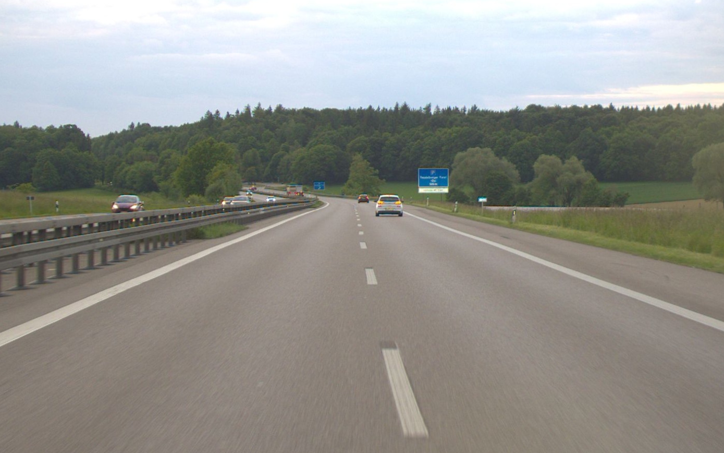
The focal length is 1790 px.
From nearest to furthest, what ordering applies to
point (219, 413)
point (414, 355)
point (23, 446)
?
1. point (23, 446)
2. point (219, 413)
3. point (414, 355)

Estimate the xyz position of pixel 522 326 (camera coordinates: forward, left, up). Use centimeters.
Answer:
(1952, -176, -109)

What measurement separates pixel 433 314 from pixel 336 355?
5.24 metres

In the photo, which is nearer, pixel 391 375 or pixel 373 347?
pixel 391 375

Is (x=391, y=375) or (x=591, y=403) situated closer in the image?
(x=591, y=403)

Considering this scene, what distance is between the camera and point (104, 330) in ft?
61.7

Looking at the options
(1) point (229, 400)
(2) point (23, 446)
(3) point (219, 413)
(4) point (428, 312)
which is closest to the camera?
(2) point (23, 446)

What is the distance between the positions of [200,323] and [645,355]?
5469 mm

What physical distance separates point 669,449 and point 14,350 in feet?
25.3

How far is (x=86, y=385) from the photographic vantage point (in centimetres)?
1370

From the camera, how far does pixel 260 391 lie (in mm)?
13303

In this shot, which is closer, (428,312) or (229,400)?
(229,400)

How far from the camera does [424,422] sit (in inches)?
456

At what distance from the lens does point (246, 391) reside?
13.3 metres

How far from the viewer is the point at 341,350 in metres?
16.6

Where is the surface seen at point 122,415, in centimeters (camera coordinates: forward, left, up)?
(1181, 158, -124)

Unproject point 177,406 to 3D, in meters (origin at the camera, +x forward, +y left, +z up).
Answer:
(12.32, 1.27, -1.23)

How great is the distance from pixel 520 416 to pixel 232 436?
2.14 m

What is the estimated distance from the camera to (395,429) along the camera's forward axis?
1127 cm

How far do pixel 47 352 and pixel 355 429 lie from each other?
5.65 metres

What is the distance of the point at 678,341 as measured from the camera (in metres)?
18.0

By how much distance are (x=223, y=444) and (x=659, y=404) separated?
12.0 feet

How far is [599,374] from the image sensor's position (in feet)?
48.3
